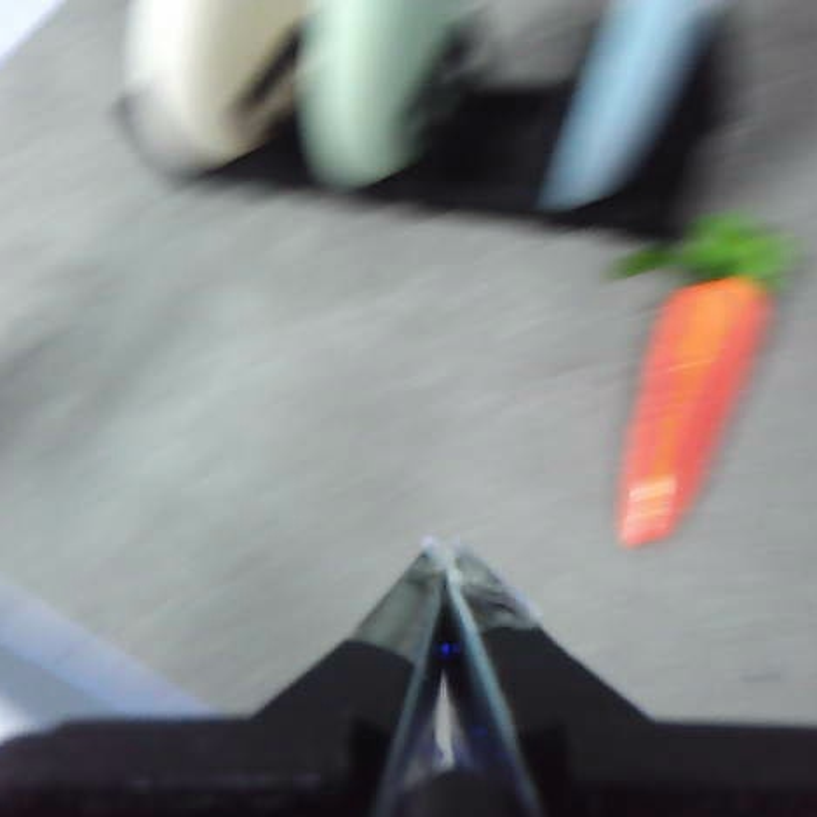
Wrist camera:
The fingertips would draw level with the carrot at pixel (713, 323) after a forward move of 25.7 cm.
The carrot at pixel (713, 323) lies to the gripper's right.
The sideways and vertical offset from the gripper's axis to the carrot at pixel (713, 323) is 13.1 cm to the right and 2.4 cm down.
